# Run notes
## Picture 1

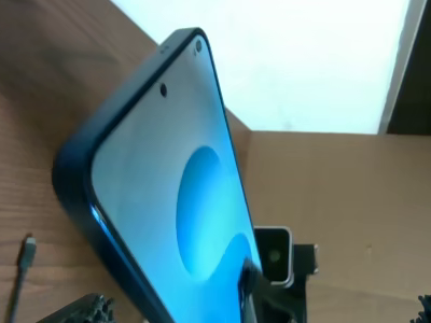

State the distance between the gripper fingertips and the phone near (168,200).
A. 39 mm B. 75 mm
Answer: A.
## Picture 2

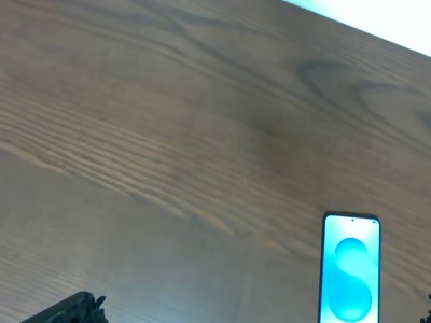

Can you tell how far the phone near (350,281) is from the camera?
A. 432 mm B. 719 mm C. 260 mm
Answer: A.
